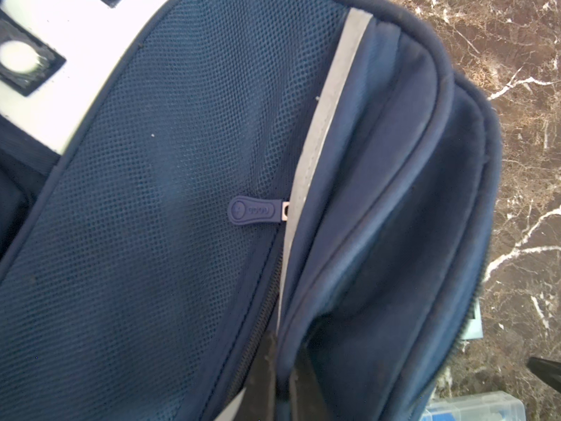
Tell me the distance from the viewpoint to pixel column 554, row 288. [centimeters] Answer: 28.8 cm or so.
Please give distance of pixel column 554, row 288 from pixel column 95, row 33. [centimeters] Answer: It comes to 49.2 cm.
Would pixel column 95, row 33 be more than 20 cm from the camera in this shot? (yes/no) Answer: No
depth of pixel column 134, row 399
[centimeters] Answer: Somewhere near 10.8 cm.
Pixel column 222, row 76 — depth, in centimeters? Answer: Roughly 11.4 cm.
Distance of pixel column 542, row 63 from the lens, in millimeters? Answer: 343 mm, roughly.
